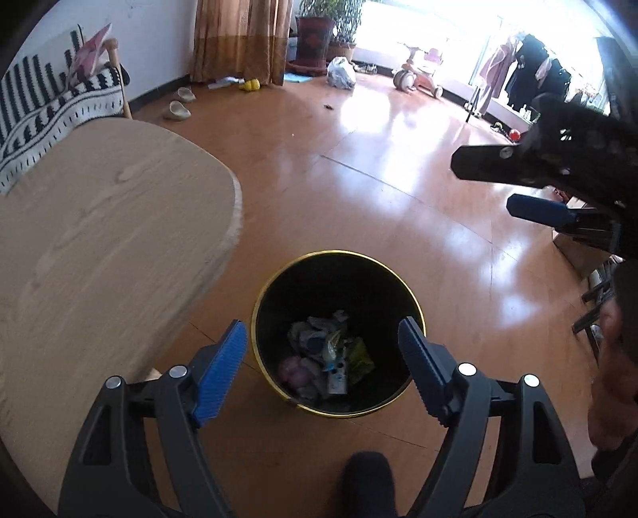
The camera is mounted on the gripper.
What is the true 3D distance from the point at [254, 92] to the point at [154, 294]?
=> Roughly 1759 millimeters
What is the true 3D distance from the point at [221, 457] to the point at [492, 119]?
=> Roughly 3473 millimeters
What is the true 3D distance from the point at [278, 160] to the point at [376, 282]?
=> Roughly 724 millimeters
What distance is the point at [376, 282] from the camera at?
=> Roughly 408 millimeters
